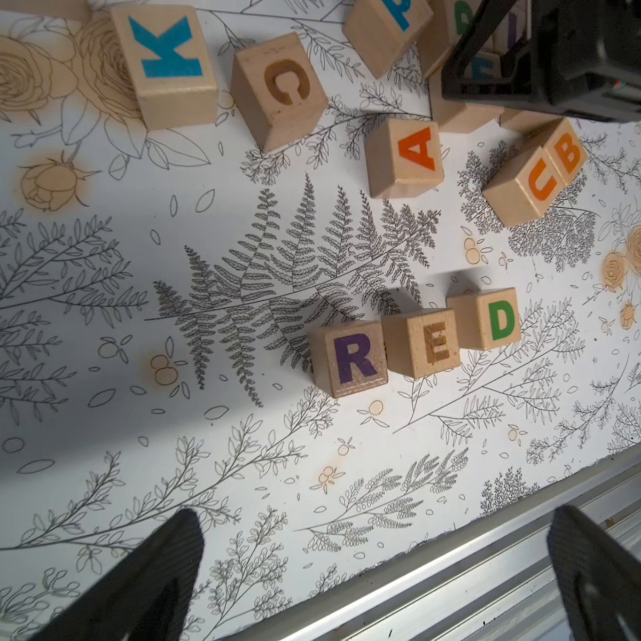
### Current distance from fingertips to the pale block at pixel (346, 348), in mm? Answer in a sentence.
Distance from the claw tips to the pale block at pixel (346, 348) is estimated at 80 mm.

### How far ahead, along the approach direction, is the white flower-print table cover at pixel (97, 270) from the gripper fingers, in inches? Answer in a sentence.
Only counting the approach direction, the white flower-print table cover at pixel (97, 270) is forward of the fingertip plane by 3.2 in.

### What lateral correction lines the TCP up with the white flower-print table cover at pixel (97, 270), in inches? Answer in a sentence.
To be in line with the white flower-print table cover at pixel (97, 270), the fingertips should slide 4.5 in left.

